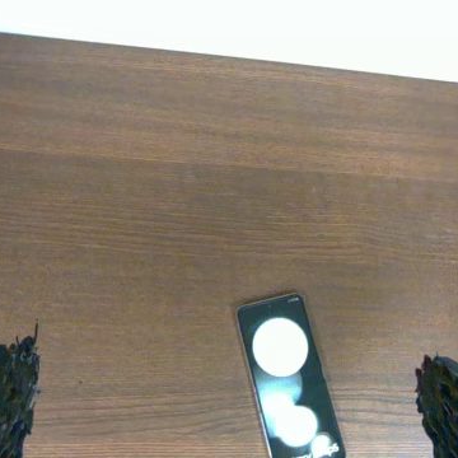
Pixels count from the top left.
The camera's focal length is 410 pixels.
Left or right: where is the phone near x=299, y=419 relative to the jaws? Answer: right
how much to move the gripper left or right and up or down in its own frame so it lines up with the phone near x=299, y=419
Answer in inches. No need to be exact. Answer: right 2, then down 10
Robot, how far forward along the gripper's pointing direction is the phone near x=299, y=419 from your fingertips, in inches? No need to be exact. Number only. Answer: 8
